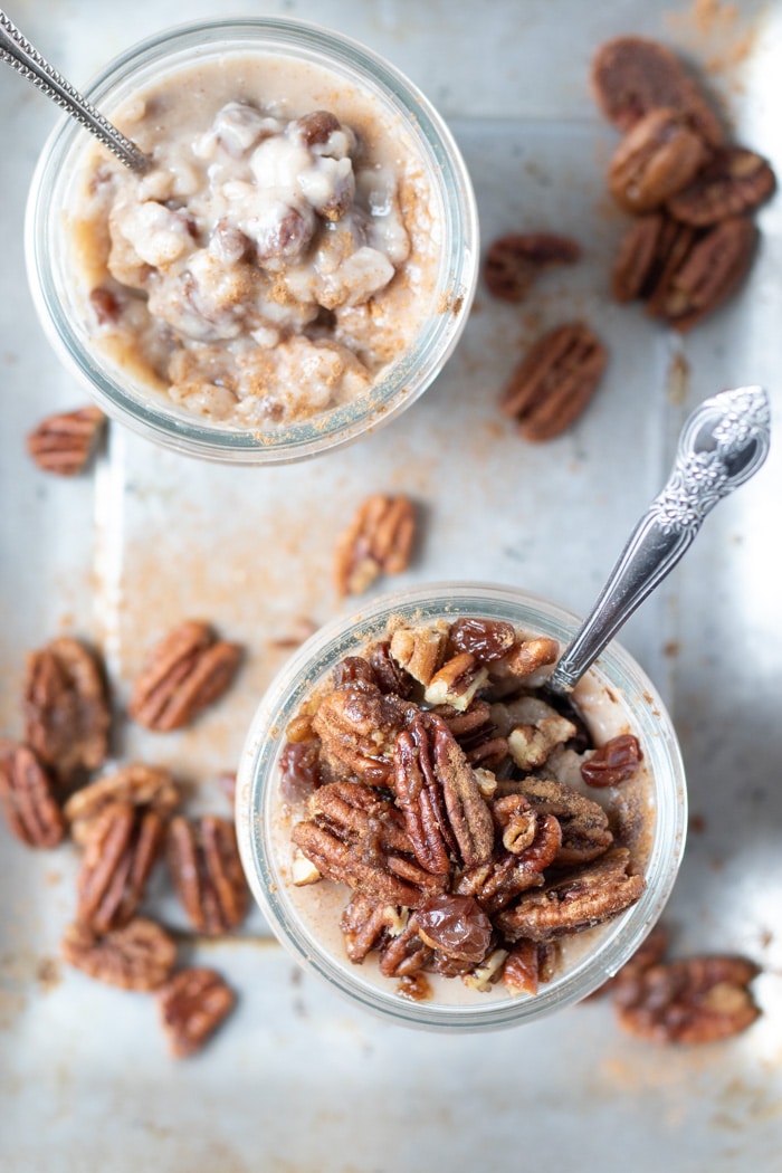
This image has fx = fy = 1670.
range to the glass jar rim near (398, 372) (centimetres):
34.8
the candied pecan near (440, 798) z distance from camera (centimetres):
31.7
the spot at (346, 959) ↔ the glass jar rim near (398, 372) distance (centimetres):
12.1
